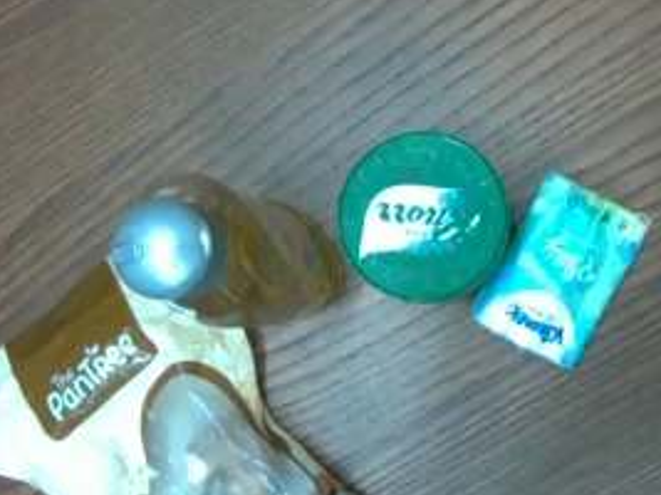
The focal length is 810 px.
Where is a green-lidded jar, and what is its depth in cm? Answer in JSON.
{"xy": [427, 216], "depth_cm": 29.9}
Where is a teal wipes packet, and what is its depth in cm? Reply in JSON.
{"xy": [540, 303], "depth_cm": 35.2}
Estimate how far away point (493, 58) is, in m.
0.383
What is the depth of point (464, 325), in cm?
38.4
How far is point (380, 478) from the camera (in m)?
0.390
